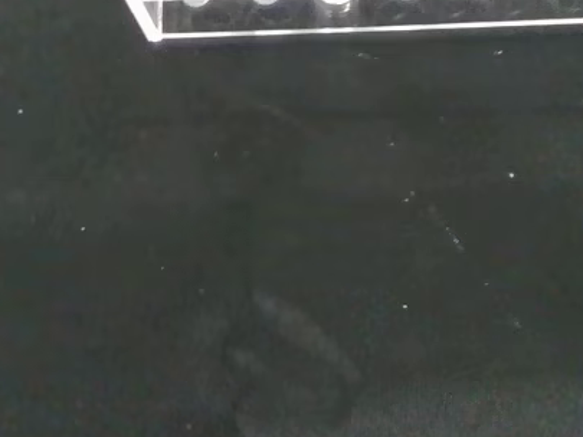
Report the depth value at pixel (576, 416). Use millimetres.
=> 271
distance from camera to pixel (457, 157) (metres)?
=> 0.287
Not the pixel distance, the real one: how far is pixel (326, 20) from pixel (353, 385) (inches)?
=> 4.7
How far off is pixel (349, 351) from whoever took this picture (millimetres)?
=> 277
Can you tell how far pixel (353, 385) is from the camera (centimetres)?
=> 27.5
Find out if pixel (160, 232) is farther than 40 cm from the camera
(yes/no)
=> No
